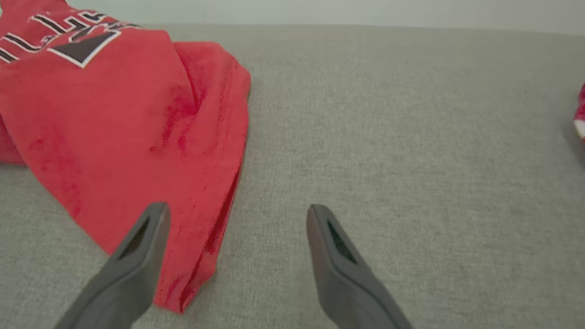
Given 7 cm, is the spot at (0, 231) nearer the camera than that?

no

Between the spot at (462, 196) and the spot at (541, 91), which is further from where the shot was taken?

the spot at (541, 91)

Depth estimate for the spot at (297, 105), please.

roughly 24.6 cm

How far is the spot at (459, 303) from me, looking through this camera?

roughly 15.6 cm

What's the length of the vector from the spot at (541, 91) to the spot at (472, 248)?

roughly 17.1 cm

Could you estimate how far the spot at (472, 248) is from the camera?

roughly 17.6 cm

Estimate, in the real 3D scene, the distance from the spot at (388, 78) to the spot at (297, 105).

roughly 8.2 cm

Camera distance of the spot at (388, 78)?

roughly 28.1 cm

